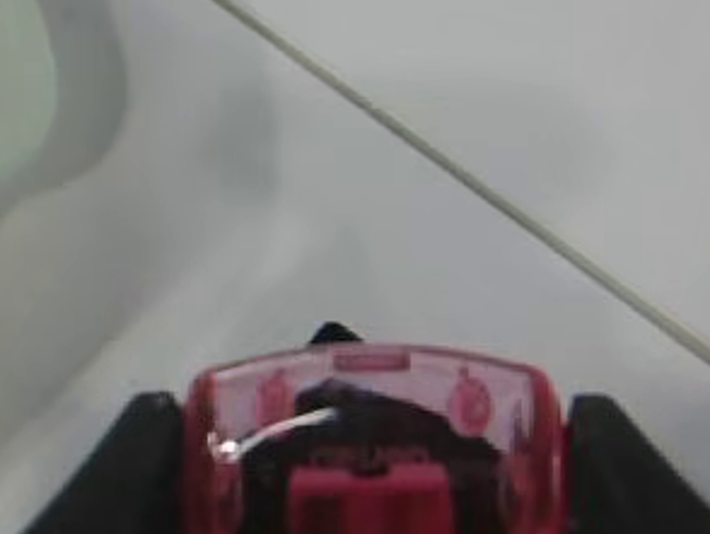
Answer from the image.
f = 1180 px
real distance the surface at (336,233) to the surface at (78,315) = 2.5 inches
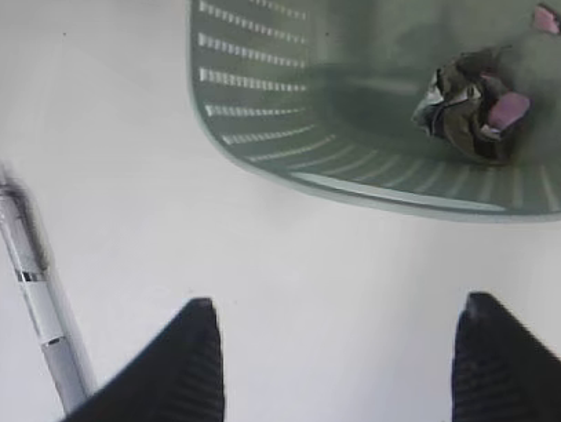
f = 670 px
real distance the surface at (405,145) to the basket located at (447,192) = 2.7 inches
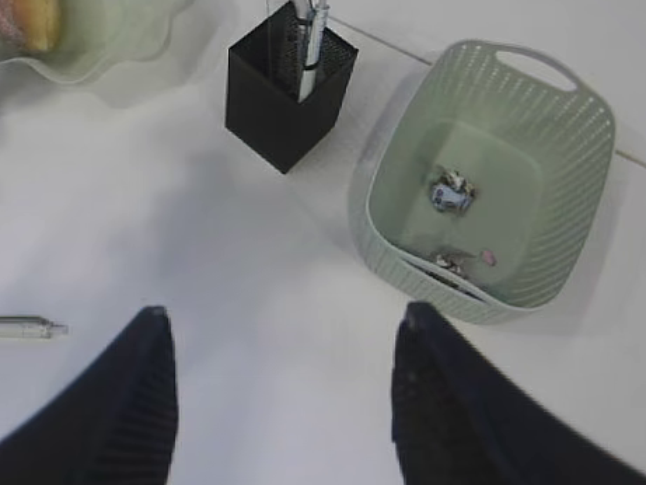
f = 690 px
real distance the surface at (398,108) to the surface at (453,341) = 21.5 inches
